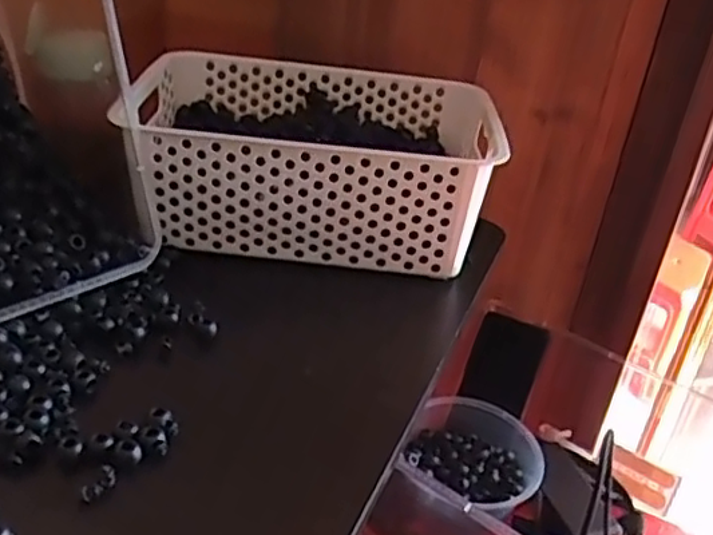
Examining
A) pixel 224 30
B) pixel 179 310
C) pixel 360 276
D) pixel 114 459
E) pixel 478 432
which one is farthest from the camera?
pixel 224 30

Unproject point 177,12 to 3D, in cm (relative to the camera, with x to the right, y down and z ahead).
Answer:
(-24.3, -34.5, 102.5)

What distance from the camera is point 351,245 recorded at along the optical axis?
1.997ft

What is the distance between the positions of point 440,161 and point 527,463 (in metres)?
0.362

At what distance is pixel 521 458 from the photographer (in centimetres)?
77.6

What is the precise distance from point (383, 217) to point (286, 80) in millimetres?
213

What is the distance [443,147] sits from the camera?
2.419 ft

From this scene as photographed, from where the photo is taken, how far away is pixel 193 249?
618 millimetres

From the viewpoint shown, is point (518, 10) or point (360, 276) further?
point (518, 10)

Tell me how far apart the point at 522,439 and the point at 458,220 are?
29.5 cm

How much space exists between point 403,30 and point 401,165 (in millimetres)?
250

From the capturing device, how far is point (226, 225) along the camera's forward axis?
23.74 inches

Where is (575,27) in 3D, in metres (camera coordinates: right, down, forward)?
(0.206, -0.226, 0.723)

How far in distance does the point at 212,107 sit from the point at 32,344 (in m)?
0.328

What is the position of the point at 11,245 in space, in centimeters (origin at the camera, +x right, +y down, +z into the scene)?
(-24.6, -1.6, 53.6)

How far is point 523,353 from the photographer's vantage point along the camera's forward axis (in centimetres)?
85.7

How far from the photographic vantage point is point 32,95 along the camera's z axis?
0.649 m

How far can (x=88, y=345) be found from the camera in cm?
50.2

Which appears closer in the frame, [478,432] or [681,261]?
[478,432]

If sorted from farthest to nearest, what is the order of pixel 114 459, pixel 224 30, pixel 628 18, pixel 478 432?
pixel 224 30 → pixel 478 432 → pixel 628 18 → pixel 114 459

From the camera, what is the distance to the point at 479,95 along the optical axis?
71.1 cm

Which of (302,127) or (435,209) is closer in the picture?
(435,209)

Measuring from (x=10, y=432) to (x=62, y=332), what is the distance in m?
0.094
